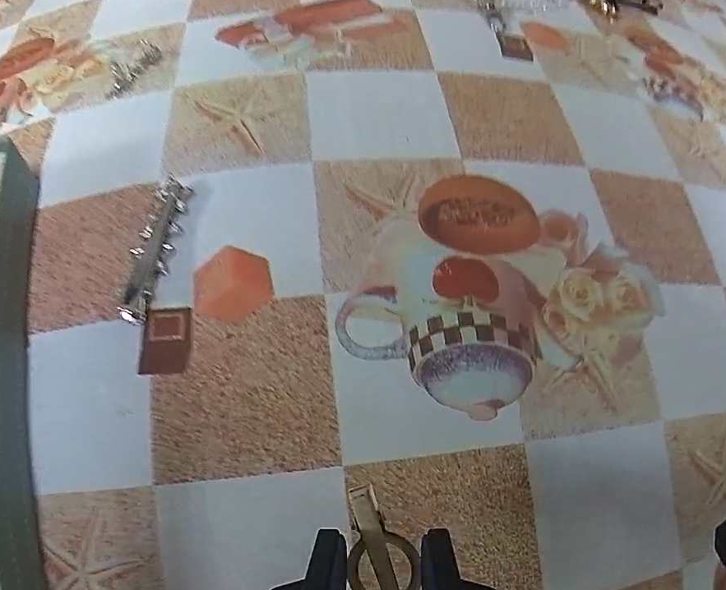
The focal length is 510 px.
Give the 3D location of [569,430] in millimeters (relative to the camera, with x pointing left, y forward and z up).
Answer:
(-78, 175, -49)

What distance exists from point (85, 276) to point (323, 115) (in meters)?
0.13

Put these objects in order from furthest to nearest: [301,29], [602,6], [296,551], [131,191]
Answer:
[602,6] > [301,29] > [131,191] > [296,551]

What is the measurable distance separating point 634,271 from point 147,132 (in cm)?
23.5

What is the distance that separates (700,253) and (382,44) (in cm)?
20.0

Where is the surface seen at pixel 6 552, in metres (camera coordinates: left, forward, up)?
(0.115, 0.115, -0.072)

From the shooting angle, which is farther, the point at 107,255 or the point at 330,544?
the point at 107,255

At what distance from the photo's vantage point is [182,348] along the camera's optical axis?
0.582 feet

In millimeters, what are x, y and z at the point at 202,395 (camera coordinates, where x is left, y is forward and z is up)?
(57, 170, -34)

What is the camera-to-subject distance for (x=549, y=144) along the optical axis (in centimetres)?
23.8

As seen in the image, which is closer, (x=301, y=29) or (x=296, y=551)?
(x=296, y=551)

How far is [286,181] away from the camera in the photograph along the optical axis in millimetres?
212

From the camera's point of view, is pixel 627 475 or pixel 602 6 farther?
pixel 602 6

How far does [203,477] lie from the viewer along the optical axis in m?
0.16

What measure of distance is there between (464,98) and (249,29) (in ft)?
0.41

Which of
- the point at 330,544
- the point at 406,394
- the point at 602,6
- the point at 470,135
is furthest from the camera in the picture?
the point at 602,6

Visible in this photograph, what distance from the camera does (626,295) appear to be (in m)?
0.20

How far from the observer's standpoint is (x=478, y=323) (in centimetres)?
19.0

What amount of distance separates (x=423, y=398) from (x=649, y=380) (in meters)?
0.10

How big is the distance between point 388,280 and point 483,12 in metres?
0.21

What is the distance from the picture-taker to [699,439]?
17.9cm

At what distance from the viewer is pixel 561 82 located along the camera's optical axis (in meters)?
0.26

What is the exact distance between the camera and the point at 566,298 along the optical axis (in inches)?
7.88
